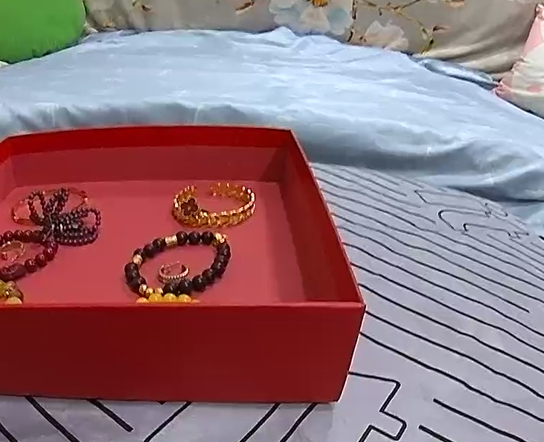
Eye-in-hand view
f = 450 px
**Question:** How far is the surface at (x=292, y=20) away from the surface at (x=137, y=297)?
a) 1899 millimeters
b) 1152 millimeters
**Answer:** b

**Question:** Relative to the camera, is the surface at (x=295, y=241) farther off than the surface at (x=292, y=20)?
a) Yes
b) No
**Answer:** b

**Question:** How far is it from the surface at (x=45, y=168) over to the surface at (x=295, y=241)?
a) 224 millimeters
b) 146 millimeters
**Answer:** a

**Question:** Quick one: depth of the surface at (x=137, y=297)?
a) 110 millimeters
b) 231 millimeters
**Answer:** b

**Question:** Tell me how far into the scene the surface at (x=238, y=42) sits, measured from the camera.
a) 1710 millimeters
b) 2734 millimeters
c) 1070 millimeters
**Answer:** c

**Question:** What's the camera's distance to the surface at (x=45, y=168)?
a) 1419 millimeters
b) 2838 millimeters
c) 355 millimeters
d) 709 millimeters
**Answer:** c

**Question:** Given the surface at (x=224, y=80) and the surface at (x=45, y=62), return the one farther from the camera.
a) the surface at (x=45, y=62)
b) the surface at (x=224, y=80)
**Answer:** a

